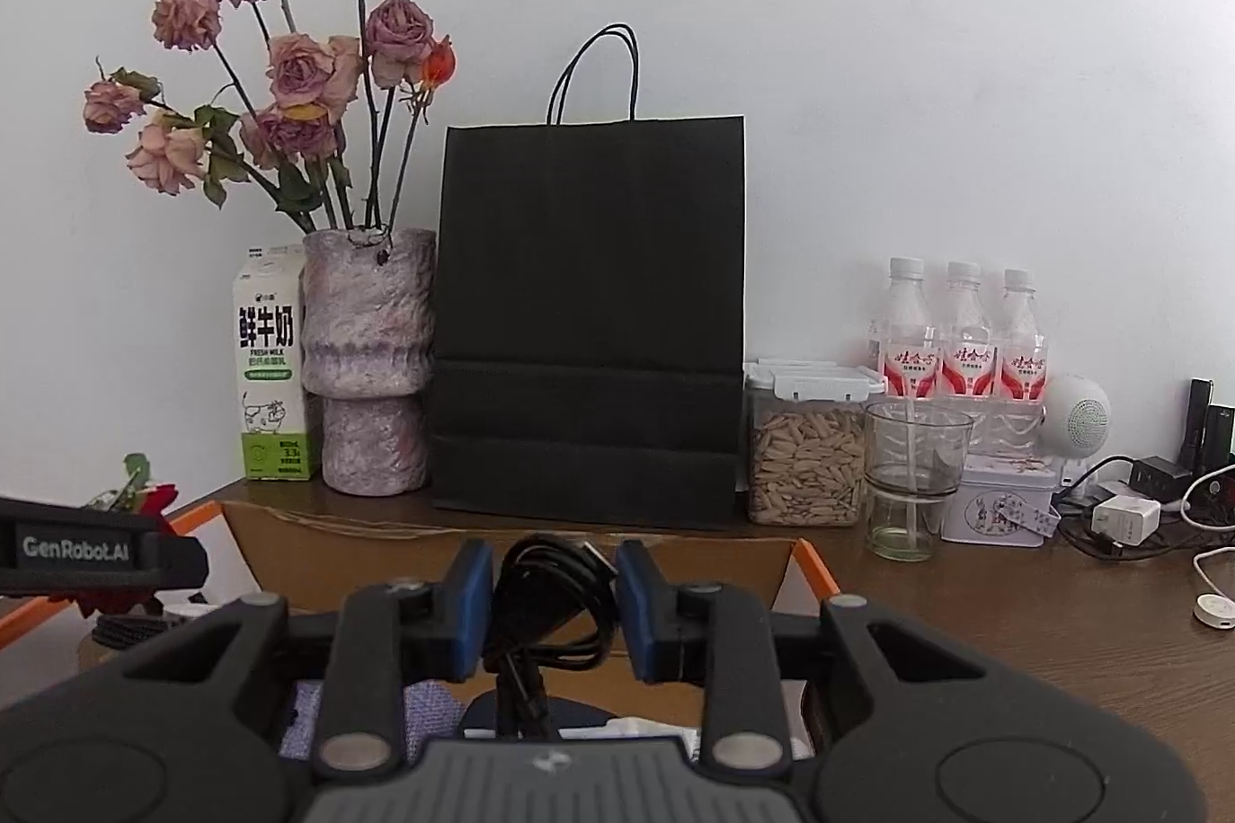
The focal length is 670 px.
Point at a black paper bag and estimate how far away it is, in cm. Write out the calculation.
Pixel: (585, 391)
Edge pixels: (438, 263), (742, 282)
Apparent size = √((742 − 438)² + (282 − 263)²) = 305 px
Physical size ≈ 24.7 cm
Depth = focal length × physical size ÷ apparent size = 670 × 24.7 ÷ 305 = 54.3 cm
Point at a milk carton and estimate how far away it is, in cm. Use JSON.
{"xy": [275, 423], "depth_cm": 62.2}
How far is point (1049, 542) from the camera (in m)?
0.443
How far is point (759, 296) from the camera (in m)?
0.598
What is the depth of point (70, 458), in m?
0.835
